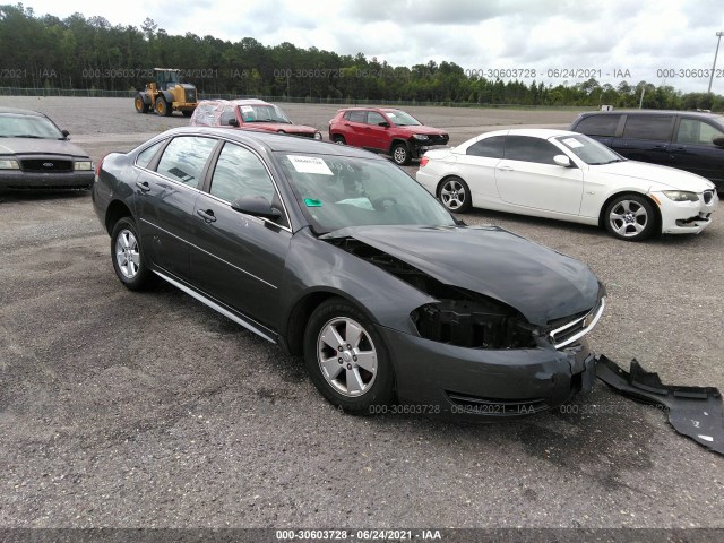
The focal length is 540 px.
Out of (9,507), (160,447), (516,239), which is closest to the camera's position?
(9,507)

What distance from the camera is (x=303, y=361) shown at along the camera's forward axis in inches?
149

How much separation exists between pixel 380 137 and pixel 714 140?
8939 mm

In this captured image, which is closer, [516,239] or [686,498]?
[686,498]

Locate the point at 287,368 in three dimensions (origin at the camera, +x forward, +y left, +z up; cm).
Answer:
(378, 51, -67)

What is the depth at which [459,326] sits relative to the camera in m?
2.83

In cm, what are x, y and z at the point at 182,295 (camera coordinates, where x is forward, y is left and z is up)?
(511, 168, -23)

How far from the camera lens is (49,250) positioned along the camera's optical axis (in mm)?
6562

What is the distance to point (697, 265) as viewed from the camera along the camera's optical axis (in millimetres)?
6785

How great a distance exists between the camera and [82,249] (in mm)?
6652

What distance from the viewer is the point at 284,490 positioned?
2.60 meters

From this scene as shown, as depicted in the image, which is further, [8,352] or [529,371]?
[8,352]

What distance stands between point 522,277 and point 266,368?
5.98 ft

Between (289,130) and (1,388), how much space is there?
41.7 feet

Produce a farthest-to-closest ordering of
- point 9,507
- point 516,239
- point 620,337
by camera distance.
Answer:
point 620,337 > point 516,239 > point 9,507

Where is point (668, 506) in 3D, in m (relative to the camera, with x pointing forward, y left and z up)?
(2.59, -1.45, -1.11)

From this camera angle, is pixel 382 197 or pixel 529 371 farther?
pixel 382 197

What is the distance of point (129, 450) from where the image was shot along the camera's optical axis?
283 centimetres

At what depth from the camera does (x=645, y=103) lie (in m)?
74.1

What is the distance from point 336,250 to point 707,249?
21.5 ft

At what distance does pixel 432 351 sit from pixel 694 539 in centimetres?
140

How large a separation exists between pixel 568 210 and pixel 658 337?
13.4 ft

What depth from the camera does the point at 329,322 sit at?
10.5 ft
